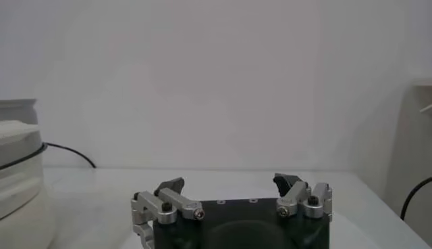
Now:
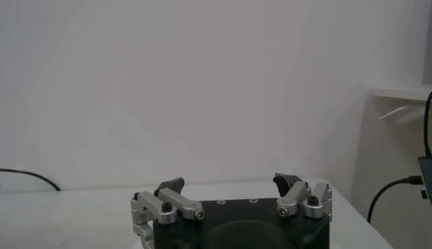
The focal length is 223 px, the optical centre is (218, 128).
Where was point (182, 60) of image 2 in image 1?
[211, 46]
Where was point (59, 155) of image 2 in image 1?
[95, 134]
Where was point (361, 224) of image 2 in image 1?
[390, 216]
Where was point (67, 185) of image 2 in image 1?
[101, 162]
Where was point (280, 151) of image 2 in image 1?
[306, 141]
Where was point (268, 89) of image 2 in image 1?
[296, 76]
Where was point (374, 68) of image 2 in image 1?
[416, 55]
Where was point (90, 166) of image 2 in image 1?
[122, 145]
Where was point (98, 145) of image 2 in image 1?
[130, 127]
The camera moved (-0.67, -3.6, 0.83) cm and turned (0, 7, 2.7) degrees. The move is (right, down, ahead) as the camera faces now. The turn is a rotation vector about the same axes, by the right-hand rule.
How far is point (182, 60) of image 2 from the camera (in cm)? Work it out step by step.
Match in image 1: (211, 46)
Lens distortion: small
Without the rotation = (211, 46) rotated by (0, -7, -2.7) degrees = (180, 46)
Parallax in y = 46 - 60 = -14 px
Pixels from centre = 46 - 128 = -82 px
Depth = (focal length * move down - pixels from centre * move ahead) / parallax = (223 * (-3.6) - (-82) * 0.83) / (-14) = (-802.8 - (-68.06)) / (-14) = -734.74 / (-14) = 52.5 cm
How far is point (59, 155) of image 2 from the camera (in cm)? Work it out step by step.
Match in image 1: (95, 134)
Lens distortion: small
Without the rotation = (95, 134) rotated by (0, -7, -2.7) degrees = (57, 141)
Parallax in y = 141 - 155 = -14 px
Pixels from centre = 141 - 128 = 13 px
Depth = (focal length * move down - pixels from centre * move ahead) / parallax = (223 * (-3.6) - 13 * 0.83) / (-14) = (-802.8 - 10.79) / (-14) = -813.59 / (-14) = 58.1 cm
